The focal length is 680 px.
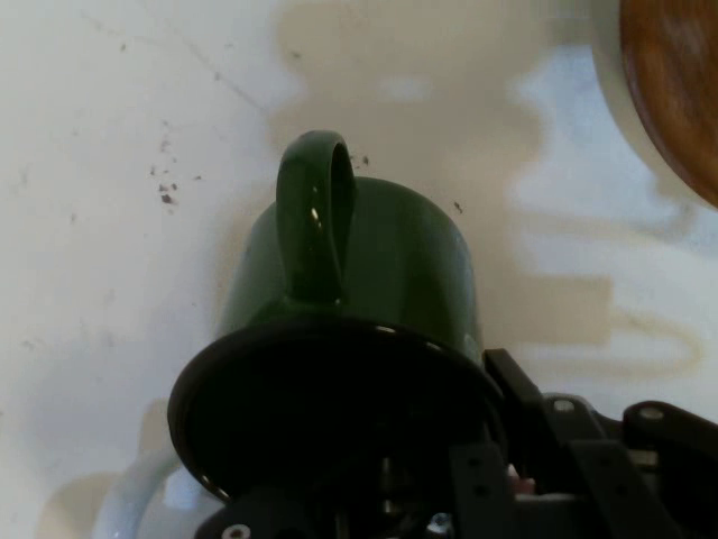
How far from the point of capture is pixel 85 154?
0.287m

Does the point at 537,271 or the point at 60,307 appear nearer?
the point at 537,271

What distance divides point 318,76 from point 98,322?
149mm

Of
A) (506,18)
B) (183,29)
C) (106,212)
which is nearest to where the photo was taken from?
(506,18)

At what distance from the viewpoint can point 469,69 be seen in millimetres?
250

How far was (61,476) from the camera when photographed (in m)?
0.334

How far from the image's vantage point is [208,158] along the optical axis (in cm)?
27.7

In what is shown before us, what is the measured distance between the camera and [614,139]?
0.807ft

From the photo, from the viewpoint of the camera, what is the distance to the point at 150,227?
0.290 metres

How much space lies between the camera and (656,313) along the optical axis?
0.257 meters

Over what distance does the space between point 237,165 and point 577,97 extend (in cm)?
13.3

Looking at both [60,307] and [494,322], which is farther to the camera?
[60,307]

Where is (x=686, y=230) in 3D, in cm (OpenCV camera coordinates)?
(11.8, -1.4, 24.8)

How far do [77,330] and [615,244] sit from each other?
0.233 m

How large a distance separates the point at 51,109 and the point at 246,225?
9.5cm

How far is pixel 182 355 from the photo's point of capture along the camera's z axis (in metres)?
0.303

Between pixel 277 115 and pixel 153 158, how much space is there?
5.7cm

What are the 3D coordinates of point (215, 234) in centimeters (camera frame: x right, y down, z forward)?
(-6.0, -1.5, 28.5)

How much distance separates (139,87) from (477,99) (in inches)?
5.29

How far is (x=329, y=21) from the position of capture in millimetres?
255

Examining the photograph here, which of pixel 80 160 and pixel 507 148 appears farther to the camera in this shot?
pixel 80 160

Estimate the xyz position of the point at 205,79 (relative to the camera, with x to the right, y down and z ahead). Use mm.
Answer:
(-61, -75, 269)

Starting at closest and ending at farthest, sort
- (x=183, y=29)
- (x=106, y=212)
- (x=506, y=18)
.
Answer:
(x=506, y=18), (x=183, y=29), (x=106, y=212)
